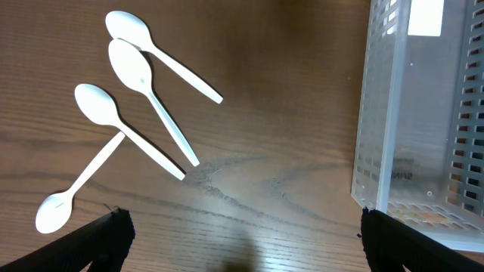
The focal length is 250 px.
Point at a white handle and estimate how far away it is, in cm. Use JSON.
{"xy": [145, 146], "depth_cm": 29.1}
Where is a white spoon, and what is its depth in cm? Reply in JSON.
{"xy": [54, 211], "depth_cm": 29.9}
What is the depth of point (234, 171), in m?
0.291
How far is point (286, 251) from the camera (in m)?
0.295
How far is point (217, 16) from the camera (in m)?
0.280
